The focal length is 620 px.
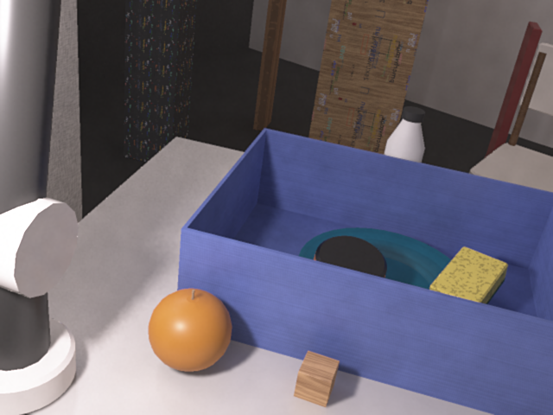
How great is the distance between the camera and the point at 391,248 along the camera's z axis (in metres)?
0.831

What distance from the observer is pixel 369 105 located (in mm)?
2866

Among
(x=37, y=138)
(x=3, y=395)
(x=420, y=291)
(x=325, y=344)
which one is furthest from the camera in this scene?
(x=325, y=344)

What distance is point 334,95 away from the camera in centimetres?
288.7

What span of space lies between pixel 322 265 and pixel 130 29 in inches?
89.37

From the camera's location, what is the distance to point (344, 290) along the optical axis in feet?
1.923

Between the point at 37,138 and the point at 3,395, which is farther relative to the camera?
the point at 3,395

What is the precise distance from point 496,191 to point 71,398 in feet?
1.879

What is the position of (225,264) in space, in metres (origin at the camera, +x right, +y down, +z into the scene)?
(-0.050, 0.056, 0.609)

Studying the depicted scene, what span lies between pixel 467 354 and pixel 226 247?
0.250 m

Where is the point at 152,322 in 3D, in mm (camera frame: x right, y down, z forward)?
(-117, 108, 581)

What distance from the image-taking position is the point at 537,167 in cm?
221.2

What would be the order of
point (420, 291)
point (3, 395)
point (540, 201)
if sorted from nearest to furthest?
1. point (3, 395)
2. point (420, 291)
3. point (540, 201)

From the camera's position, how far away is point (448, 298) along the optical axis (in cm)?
56.1

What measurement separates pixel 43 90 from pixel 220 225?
1.059ft

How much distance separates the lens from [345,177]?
85.9 centimetres

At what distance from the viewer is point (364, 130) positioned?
2.928 meters

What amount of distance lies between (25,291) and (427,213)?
0.554 m

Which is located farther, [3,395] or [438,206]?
[438,206]

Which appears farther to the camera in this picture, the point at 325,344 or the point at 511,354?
the point at 325,344

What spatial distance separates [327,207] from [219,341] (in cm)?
35.8

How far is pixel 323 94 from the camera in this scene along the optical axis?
2.899 m

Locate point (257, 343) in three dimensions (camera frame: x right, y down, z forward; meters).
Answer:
(-0.020, 0.142, 0.644)
